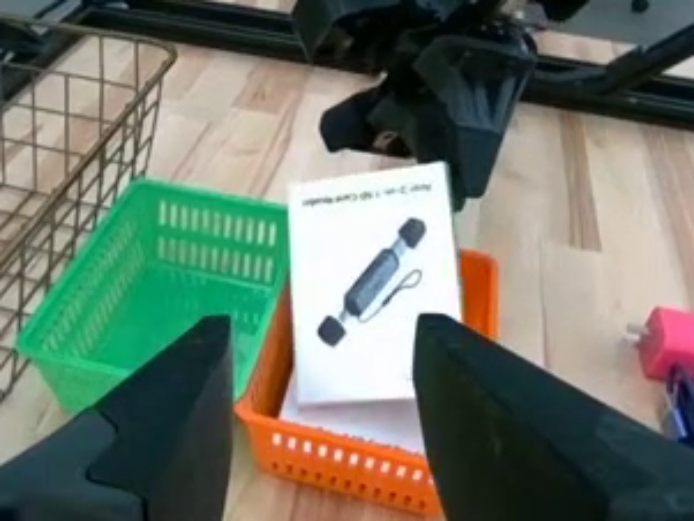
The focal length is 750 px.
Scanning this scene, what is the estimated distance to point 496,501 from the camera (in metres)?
0.08

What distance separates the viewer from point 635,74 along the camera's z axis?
0.74m

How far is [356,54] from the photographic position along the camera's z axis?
0.42 meters

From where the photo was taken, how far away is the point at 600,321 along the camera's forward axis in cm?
50.9

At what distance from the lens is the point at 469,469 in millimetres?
89

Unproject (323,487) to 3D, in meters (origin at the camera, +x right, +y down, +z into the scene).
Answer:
(-0.012, 0.110, 0.371)

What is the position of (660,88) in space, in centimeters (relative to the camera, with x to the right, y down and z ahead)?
(31.0, -17.2, 77.3)

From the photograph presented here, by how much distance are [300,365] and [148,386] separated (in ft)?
0.97

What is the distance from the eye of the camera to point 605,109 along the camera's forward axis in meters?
0.74

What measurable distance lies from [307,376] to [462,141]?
0.14 meters

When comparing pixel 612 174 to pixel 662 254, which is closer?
pixel 662 254

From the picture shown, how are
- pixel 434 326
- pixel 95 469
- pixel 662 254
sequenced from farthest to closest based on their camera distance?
pixel 662 254 → pixel 434 326 → pixel 95 469

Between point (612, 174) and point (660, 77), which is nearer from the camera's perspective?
point (612, 174)

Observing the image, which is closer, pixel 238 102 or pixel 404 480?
pixel 404 480

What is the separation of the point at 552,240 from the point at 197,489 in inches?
20.59

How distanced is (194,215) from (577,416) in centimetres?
40.1

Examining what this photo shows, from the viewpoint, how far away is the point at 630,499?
6.2 centimetres

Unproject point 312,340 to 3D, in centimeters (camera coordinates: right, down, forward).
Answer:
(-1.8, 3.9, 37.3)

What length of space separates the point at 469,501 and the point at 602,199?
0.57 meters

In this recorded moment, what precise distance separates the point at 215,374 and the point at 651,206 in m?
0.60

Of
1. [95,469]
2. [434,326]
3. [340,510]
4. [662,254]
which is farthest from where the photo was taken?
[662,254]

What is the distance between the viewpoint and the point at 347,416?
1.227 ft

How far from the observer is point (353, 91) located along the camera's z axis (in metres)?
0.72
